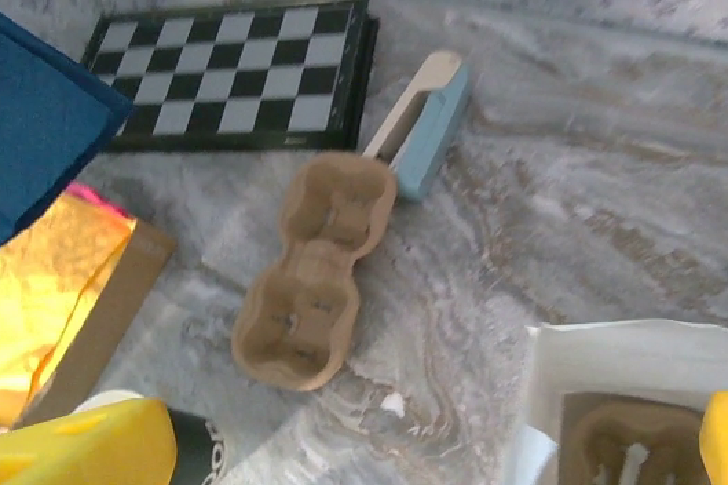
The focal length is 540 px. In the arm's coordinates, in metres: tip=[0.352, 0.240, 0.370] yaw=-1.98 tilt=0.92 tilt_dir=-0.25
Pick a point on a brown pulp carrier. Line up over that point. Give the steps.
Brown pulp carrier: pixel (644, 480)
Where the gripper would land: (503, 453)
Error right in the image ~ 0.080 m
Error up in the image ~ -0.010 m
Image right, in the arm's axes = (cos(yaw), sin(yaw)) = (cos(-1.98), sin(-1.98)) = (-0.398, -0.917)
Image up, in the arm's axes = (-sin(yaw), cos(yaw)) = (0.917, -0.398)
Move = error right * image right + error up * image up = 0.080 * (-0.398, -0.917) + (-0.010) * (0.917, -0.398) = (-0.041, -0.069) m
Goal = tip + move = (0.352, 0.240) + (-0.041, -0.069) = (0.311, 0.171) m
Length of the move = sqrt((-0.041)**2 + (-0.069)**2) = 0.080 m
Lined up already (within 0.02 m)? 0.080 >= 0.02, so no
